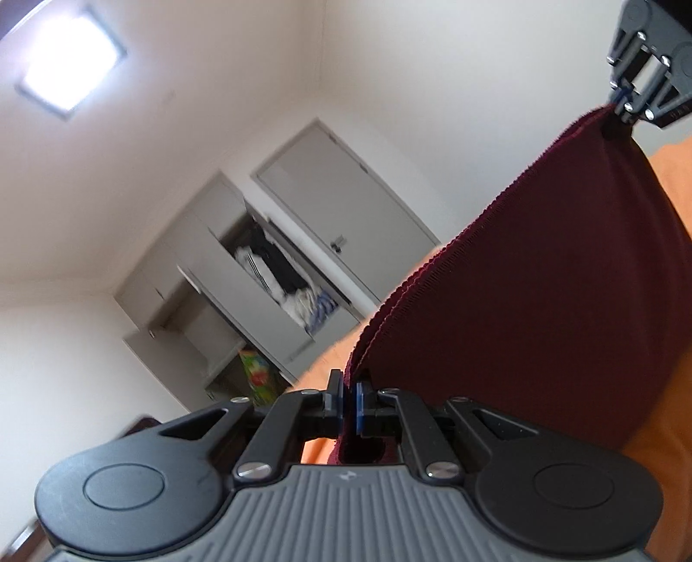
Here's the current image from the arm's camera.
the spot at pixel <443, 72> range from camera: 1.62 m
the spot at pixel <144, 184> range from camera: 2.24 m
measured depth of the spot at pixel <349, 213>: 2.94 m
